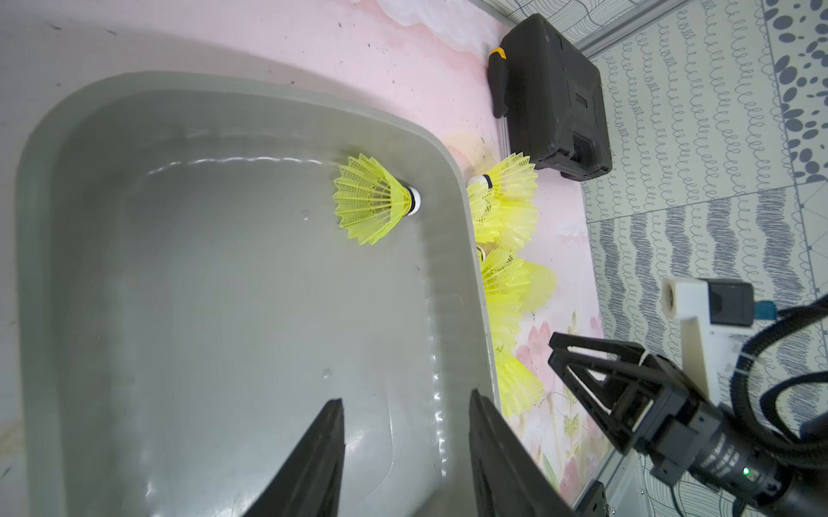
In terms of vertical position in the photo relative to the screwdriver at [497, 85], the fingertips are further down.
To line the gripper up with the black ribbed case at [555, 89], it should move 20 centimetres to the right and 9 centimetres up.
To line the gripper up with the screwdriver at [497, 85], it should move 12 centimetres to the right and 10 centimetres up.
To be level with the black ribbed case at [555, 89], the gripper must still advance 39 centimetres.
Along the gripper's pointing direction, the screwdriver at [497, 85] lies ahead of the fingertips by 39 centimetres.
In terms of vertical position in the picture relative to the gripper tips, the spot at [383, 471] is further down.
